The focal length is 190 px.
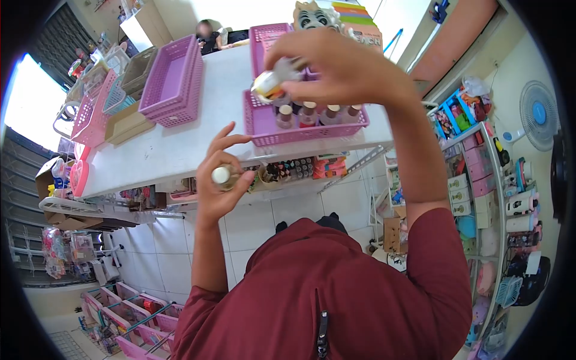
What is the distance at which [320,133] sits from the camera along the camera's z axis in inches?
14.51

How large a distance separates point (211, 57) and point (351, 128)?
48.0 centimetres

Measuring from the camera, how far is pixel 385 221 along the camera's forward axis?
0.874 meters

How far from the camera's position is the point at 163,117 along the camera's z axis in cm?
36.0

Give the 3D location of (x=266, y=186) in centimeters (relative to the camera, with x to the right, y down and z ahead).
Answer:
(-7.9, 4.5, 82.8)

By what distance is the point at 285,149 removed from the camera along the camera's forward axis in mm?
394

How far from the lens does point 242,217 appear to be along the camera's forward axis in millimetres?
1390

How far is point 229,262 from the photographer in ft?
4.319

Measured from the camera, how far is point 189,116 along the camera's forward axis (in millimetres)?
390

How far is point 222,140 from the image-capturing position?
0.277m

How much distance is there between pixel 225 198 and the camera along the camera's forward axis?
0.865ft

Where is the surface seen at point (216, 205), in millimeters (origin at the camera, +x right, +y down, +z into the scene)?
(-102, 45, 265)

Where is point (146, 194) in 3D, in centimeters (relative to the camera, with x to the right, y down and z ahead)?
(-65.2, 8.9, 69.5)

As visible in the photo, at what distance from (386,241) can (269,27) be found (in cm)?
108.3
